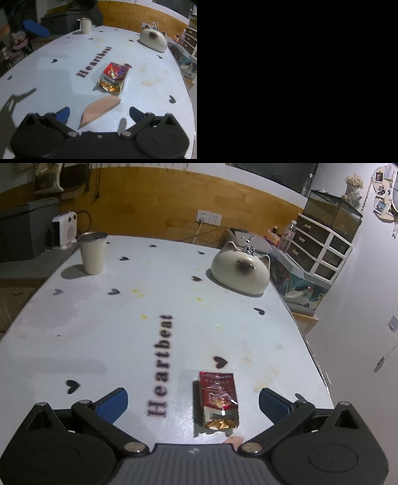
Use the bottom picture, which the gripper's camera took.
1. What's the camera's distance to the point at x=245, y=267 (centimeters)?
51.3
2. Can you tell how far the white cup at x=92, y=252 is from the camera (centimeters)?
42.9
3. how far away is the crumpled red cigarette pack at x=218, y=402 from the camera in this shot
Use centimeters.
25.9
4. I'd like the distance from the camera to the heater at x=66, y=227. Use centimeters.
96.4
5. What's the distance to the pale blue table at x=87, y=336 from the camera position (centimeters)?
32.2
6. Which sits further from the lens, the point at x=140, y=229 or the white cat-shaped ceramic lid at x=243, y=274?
point at x=140, y=229
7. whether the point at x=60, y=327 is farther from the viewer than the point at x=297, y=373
Nope
